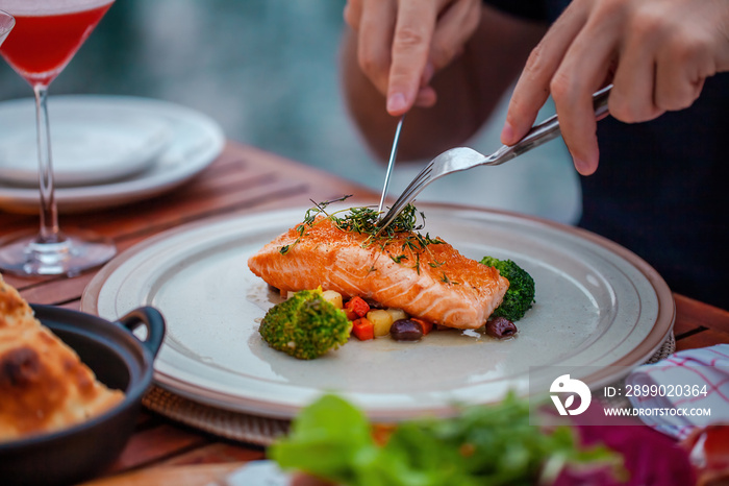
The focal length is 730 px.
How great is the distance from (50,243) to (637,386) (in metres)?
2.10

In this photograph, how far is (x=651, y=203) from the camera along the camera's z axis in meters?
3.48

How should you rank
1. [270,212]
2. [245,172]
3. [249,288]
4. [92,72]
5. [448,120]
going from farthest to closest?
[92,72], [448,120], [245,172], [270,212], [249,288]

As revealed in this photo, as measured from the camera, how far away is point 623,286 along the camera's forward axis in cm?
230

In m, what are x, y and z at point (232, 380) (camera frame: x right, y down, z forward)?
(-0.31, 0.32, 1.71)

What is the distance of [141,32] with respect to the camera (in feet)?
38.3

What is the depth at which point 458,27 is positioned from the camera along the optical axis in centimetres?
307

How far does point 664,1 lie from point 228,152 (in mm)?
2537

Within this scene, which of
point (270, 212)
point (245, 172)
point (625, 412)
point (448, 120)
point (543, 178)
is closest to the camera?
point (625, 412)

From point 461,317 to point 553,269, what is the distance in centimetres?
58

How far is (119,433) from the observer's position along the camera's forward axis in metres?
1.30

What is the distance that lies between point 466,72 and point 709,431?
324 centimetres

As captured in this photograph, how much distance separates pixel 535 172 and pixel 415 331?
291 inches

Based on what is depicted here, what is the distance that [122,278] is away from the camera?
2.28 metres

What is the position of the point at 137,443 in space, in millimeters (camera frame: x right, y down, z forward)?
(-499, 441, 1617)

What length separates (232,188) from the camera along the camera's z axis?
3471mm

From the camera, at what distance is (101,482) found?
4.21 feet

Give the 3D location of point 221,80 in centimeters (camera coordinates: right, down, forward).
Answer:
(-221, -250, 1134)

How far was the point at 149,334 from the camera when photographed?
1485mm

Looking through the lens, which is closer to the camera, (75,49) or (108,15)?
(75,49)

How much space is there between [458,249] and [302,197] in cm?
88

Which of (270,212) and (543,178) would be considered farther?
(543,178)

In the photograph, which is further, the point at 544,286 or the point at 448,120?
the point at 448,120
